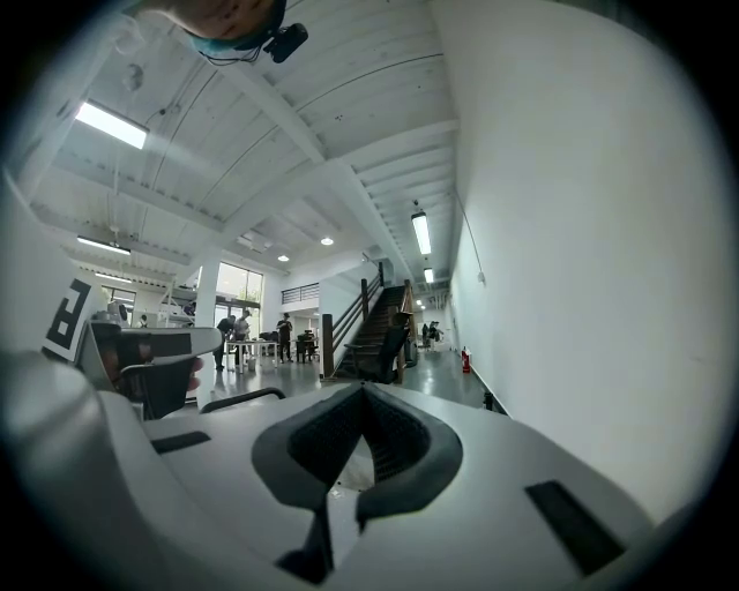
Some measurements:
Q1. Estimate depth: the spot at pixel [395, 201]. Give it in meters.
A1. 2.19 meters

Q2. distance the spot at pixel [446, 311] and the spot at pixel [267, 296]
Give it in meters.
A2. 5.71 meters

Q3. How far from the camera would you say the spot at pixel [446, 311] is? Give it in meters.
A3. 4.70 meters

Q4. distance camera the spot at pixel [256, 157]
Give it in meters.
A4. 1.31 meters

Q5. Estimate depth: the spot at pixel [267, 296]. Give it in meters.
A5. 5.46 meters

